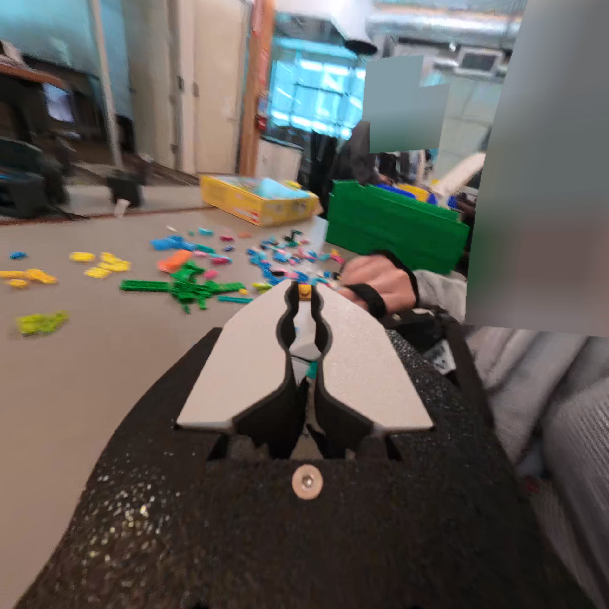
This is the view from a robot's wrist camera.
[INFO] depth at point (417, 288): 26.3 cm
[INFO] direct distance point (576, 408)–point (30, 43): 440.3 cm
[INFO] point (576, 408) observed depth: 19.9 cm
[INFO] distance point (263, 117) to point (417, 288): 386.4 cm
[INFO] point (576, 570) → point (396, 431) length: 23.4 cm
